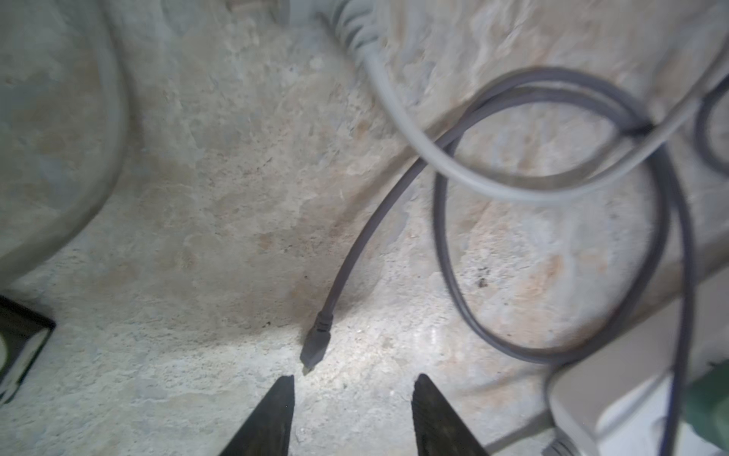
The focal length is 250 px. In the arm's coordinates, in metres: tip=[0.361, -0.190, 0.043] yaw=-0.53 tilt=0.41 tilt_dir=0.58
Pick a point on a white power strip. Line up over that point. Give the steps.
White power strip: pixel (608, 395)
Spot straight below the gripper: (342, 343)
Gap right in the image: about 0.133 m
Gap up in the image: about -0.027 m
Image right, in the arm's axes = (cos(yaw), sin(yaw)) = (cos(-0.53), sin(-0.53)) = (0.863, -0.506)
Image up, in the arm's axes = (-sin(yaw), cos(yaw)) = (0.506, 0.863)
Move = gap right * image right + gap up * image up = 0.133 * (0.863, -0.506) + (-0.027) * (0.506, 0.863) = (0.101, -0.091) m
Goal = tip + move = (0.361, -0.190) + (0.101, -0.091) = (0.462, -0.281) m
Distance to move = sqrt(0.101^2 + (-0.091)^2) = 0.136 m
Lined up before moving (within 0.02 m)? 0.136 >= 0.02, so no
